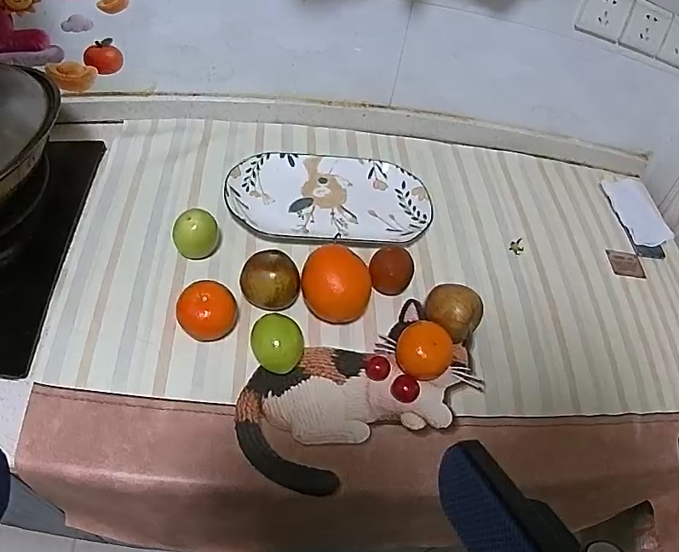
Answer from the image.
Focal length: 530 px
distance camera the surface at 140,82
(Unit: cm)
61.1 centimetres
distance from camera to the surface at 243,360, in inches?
18.5 inches
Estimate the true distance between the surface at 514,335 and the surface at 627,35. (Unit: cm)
43.6 centimetres
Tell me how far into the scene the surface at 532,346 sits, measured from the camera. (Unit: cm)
55.1 centimetres
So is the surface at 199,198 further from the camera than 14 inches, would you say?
yes
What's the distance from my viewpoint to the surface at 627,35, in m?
0.579 metres
